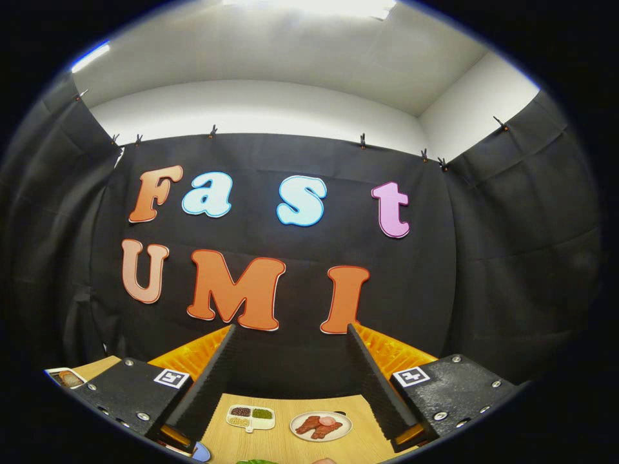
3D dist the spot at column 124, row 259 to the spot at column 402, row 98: 119 in
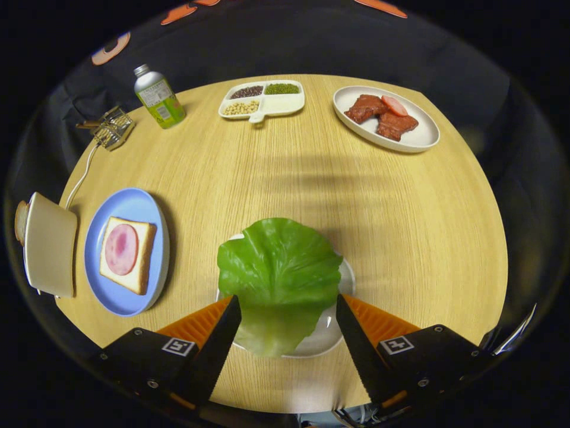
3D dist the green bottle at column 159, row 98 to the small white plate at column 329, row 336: 19 in
